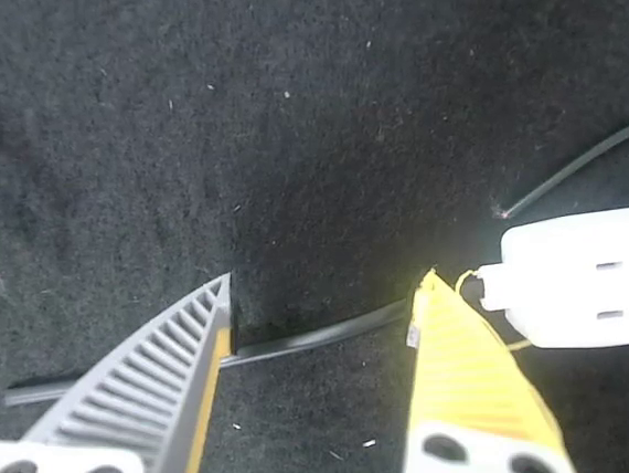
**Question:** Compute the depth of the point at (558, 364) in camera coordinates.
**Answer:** About 5.8 inches.

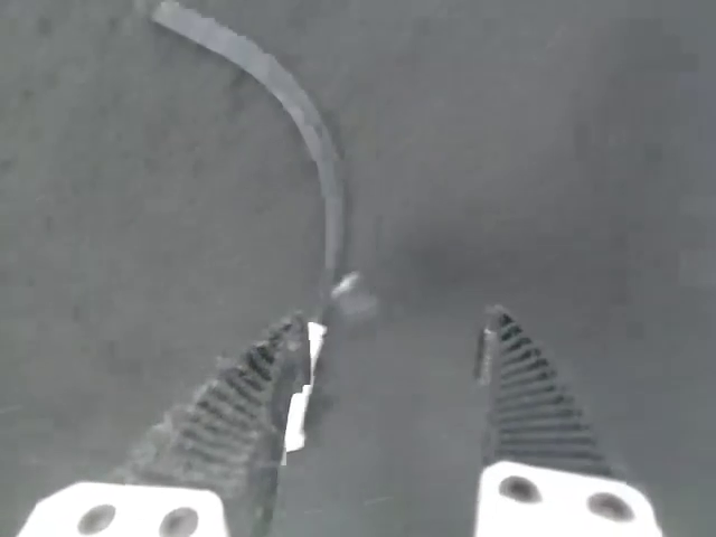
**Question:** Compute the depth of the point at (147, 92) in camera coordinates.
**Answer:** About 6.4 inches.

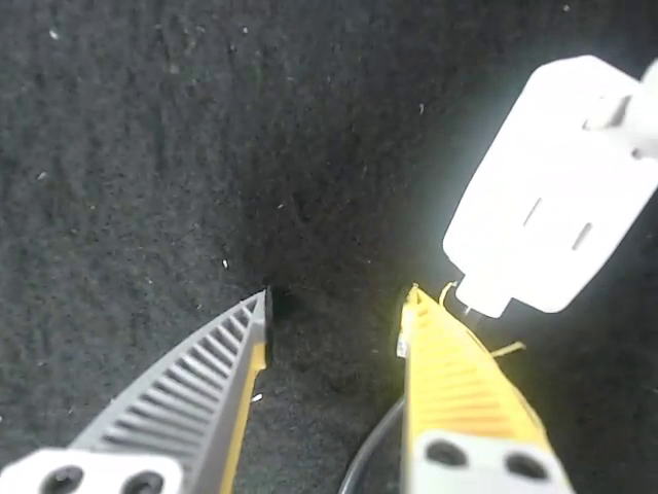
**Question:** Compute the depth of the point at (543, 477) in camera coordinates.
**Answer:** About 2.7 inches.

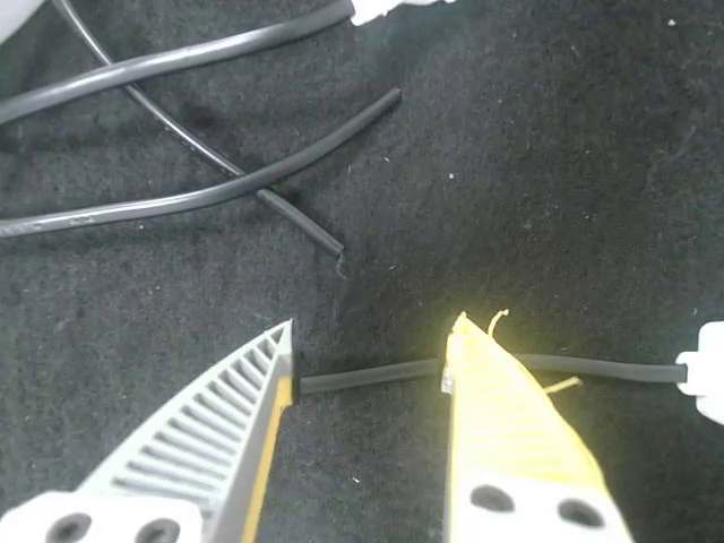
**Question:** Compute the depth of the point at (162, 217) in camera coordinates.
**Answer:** About 5.9 inches.

